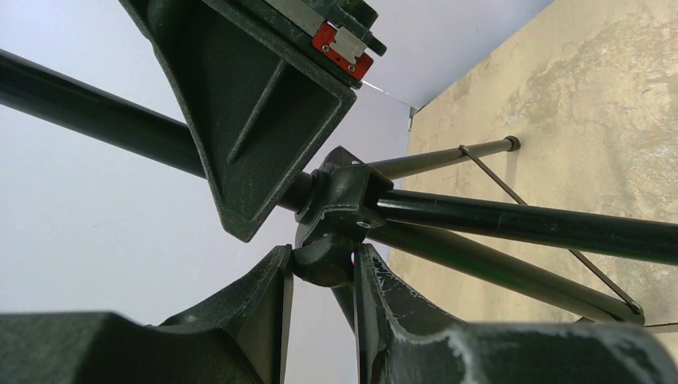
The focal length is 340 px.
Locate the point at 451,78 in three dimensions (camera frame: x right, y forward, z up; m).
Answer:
(0.204, 0.652, 0.223)

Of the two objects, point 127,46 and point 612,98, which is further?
point 127,46

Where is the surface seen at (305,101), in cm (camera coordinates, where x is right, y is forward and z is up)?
(-1.3, 11.6, 3.2)

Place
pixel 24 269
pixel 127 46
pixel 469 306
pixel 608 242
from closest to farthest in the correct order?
pixel 608 242 < pixel 469 306 < pixel 24 269 < pixel 127 46

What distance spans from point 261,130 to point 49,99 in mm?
77

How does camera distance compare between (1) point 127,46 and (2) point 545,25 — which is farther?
(1) point 127,46

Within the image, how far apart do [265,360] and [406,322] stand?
4.6cm

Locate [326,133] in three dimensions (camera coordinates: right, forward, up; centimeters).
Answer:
(-0.6, 11.3, 2.0)

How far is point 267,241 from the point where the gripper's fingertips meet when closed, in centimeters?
43.6

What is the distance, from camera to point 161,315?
0.48m

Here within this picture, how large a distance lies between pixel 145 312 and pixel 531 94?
0.58 m

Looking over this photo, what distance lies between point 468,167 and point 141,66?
53.7cm

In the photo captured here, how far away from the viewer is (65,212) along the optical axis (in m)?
0.47

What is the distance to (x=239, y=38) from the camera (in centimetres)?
11.0

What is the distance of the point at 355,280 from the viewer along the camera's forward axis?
0.13m

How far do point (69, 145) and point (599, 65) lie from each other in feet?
2.21

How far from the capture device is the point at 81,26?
0.54m

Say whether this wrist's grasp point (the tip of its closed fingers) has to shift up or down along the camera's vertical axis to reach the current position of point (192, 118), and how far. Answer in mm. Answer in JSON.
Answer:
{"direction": "up", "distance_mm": 52}

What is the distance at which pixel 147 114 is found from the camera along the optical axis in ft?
0.44

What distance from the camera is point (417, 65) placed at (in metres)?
0.65

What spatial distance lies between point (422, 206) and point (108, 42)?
0.63 m

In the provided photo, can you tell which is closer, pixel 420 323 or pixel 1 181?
pixel 420 323

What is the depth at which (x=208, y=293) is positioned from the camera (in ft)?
1.68

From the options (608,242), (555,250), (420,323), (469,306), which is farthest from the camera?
(469,306)

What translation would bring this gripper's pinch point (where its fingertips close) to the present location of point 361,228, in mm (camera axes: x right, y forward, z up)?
(15, -14, 12)

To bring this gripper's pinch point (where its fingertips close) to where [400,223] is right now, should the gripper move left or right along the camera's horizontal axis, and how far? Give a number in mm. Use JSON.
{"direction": "right", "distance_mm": 32}

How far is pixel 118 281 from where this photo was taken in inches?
18.61
